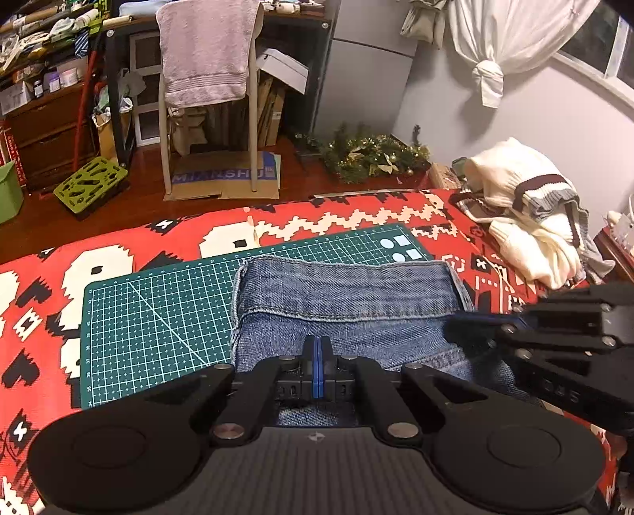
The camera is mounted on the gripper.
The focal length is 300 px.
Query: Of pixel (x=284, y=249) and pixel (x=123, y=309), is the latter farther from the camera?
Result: Nope.
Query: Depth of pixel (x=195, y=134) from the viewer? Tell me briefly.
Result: It's 125.1 centimetres away.
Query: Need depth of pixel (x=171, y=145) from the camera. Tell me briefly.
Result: About 127.2 centimetres.
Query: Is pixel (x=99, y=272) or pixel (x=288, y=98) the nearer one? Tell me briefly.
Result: Pixel (x=99, y=272) is closer.
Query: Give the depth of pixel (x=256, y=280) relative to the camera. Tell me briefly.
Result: It's 17.4 centimetres away.
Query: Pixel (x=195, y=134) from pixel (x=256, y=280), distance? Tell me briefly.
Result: 140.5 centimetres or so.
